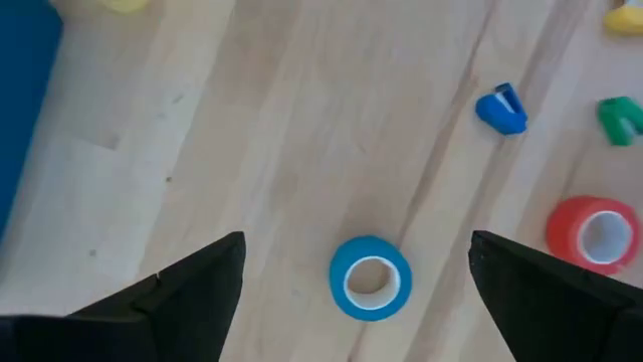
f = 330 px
the spot at pixel (67, 195) distance to camera	0.25 m.
the spot at pixel (356, 193) observed depth	0.26 m.
viewer distance to the spot at pixel (116, 124)	0.25 m.
closer: the spot at pixel (592, 294) or the spot at pixel (114, 38)	The spot at pixel (592, 294).
further back: the spot at pixel (532, 304) or the spot at pixel (47, 44)	The spot at pixel (47, 44).
